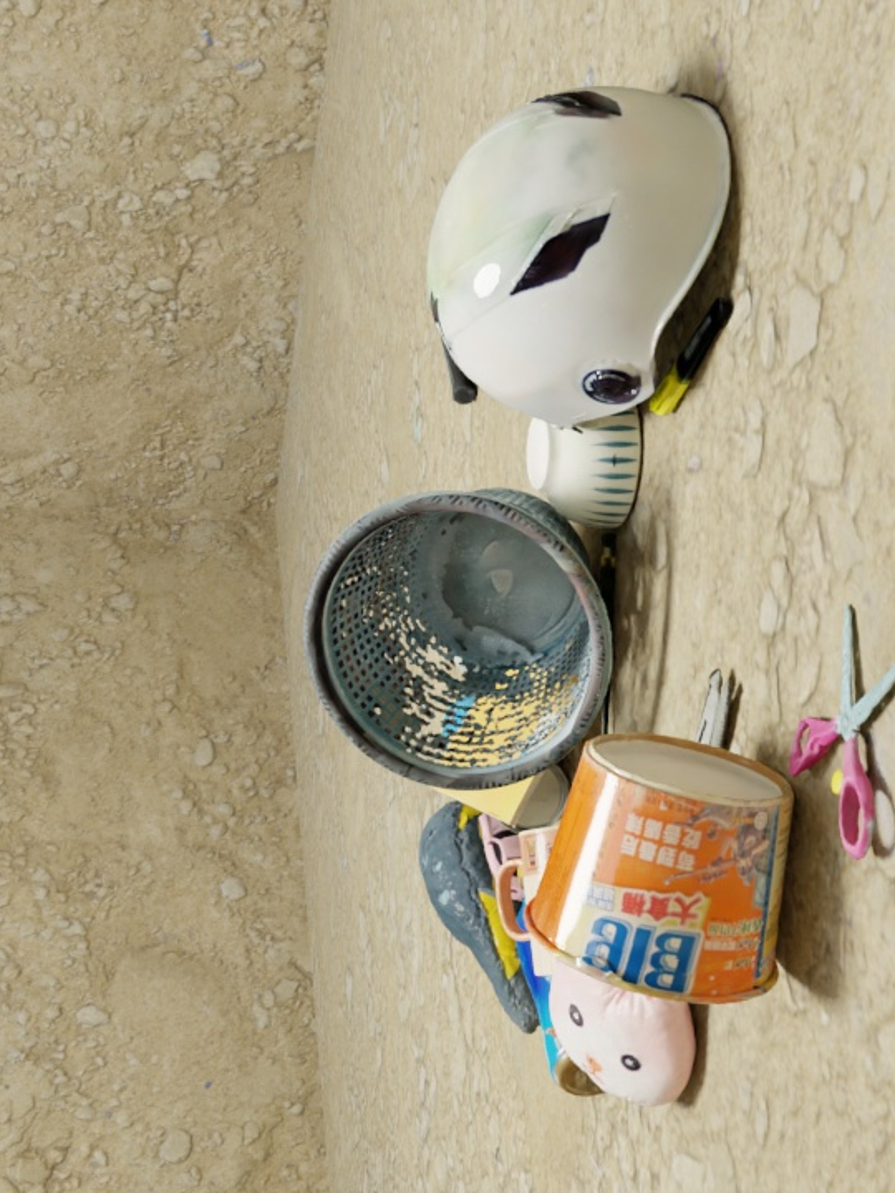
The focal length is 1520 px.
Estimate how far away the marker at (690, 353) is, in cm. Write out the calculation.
Edges: (729, 297), (656, 415)
Actual span across the view ≈ 9.1 cm
Span in the image = √((729 - 656)² + (415 - 297)²) = 139 px
Distance = focal length · actual span / span in the image = 1520 · 9.1 / 139 = 99.5 cm
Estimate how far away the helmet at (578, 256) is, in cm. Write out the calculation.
Edges: (578, 88), (578, 425)
Actual span across the view ≈ 23.0 cm
Span in the image = 425 - 88 = 337 px
Distance = focal length · actual span / span in the image = 1520 · 23.0 / 337 = 103.7 cm
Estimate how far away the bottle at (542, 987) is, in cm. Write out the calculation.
Edges: (517, 872), (586, 1097)
Actual span across the view ≈ 18.8 cm
Span in the image = √((586 - 517)² + (1097 - 872)²) = 235 px
Distance = focal length · actual span / span in the image = 1520 · 18.8 / 235 = 121.6 cm
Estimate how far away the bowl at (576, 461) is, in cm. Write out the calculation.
Edges: (607, 416), (606, 530)
Actual span across the view ≈ 8.8 cm
Span in the image = √((607 - 606)² + (530 - 416)²) = 114 px
Distance = focal length · actual span / span in the image = 1520 · 8.8 / 114 = 117.3 cm
